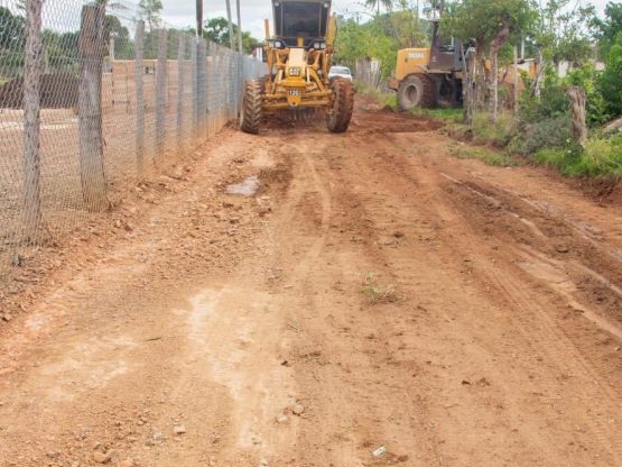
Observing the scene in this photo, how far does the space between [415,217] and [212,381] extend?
186 inches

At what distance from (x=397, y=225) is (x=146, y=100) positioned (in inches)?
157

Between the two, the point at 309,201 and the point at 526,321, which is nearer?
the point at 526,321

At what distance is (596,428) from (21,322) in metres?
3.51

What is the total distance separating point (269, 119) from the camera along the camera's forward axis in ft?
66.1

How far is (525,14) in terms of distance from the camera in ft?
56.3

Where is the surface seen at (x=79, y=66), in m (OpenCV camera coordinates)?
(-2.16, -1.55, 6.87)

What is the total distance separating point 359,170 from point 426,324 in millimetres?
7272

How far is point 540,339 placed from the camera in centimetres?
476

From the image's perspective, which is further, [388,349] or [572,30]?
[572,30]

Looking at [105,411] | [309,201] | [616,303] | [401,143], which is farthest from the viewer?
[401,143]

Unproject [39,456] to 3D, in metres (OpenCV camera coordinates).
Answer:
(-1.21, 0.99, 3.33)

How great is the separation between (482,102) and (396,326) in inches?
667

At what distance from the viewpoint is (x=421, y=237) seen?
7470 mm

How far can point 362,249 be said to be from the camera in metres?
6.95

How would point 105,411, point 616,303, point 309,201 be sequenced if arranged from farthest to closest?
1. point 309,201
2. point 616,303
3. point 105,411

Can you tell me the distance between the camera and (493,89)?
17.2m

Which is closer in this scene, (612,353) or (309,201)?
(612,353)

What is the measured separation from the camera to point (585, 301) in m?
5.53

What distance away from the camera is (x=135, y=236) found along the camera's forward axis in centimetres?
727

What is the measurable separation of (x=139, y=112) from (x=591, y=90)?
9.26 m

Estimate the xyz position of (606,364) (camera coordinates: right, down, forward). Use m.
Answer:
(1.76, 0.78, 4.38)

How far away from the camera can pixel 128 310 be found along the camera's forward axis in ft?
17.1
